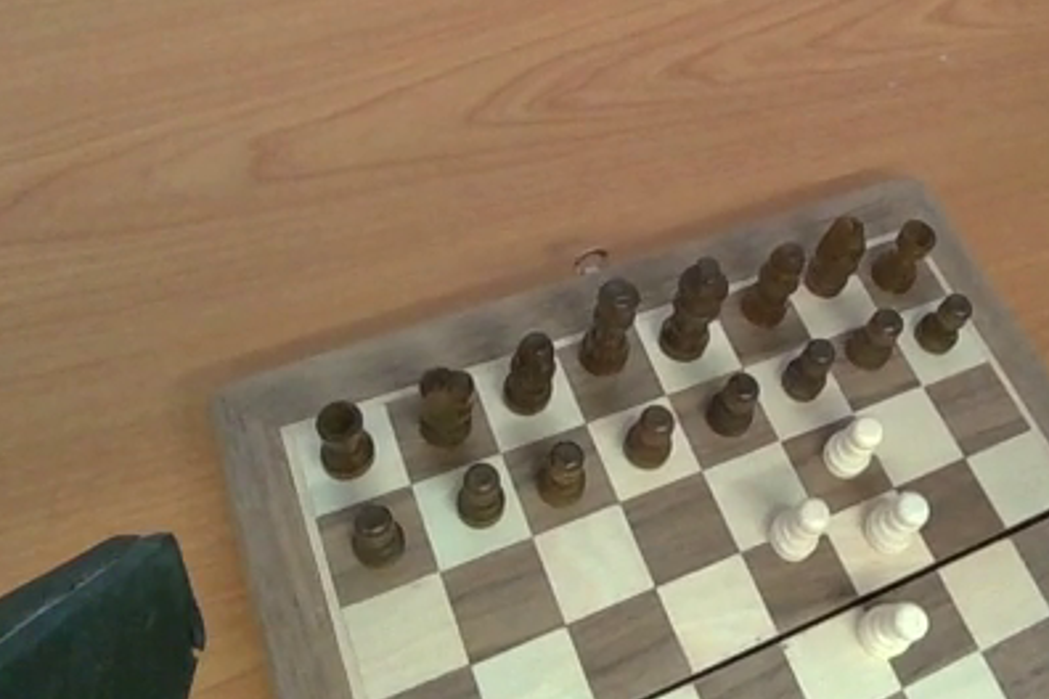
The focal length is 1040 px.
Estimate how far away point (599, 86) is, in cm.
46.4
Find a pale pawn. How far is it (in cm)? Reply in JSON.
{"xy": [849, 448], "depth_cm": 34.9}
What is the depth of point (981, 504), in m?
0.361
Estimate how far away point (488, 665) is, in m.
0.307
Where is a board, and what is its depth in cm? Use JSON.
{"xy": [443, 671], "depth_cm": 30.4}
